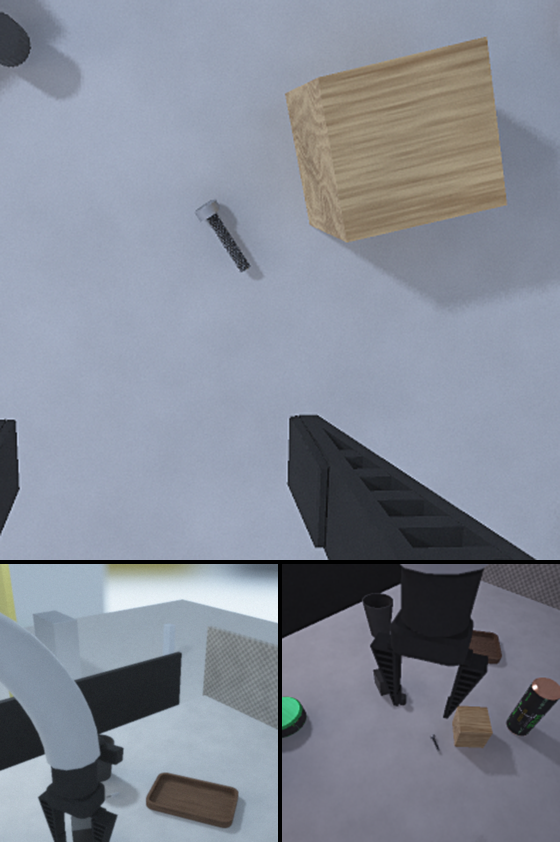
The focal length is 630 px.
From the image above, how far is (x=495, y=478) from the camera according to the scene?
1.145 ft

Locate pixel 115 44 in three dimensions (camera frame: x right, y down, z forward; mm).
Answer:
(-72, -104, 273)

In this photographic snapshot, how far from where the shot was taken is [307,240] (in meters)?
0.31

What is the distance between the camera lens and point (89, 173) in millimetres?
281

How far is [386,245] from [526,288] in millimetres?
73

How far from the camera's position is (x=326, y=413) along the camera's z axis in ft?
1.07

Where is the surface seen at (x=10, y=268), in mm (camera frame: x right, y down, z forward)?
(-126, -5, 282)

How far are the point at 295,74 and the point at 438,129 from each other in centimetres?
7.8

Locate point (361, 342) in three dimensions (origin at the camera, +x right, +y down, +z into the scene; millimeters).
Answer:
(39, 31, 321)

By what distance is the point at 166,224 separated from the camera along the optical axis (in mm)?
292

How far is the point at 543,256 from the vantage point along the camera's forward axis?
32.9 centimetres

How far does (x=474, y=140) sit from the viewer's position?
0.25m

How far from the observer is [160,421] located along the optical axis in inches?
12.21

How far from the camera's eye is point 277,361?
0.32m
